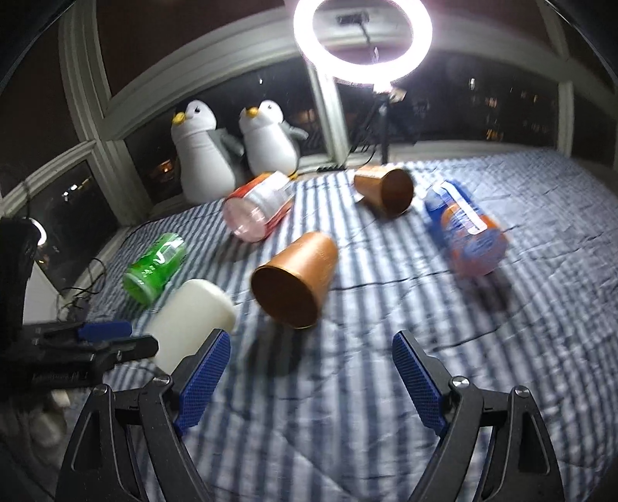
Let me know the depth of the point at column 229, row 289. 30.1 centimetres
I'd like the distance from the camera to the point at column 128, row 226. 68.2 centimetres
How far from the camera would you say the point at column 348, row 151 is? 57.7 centimetres
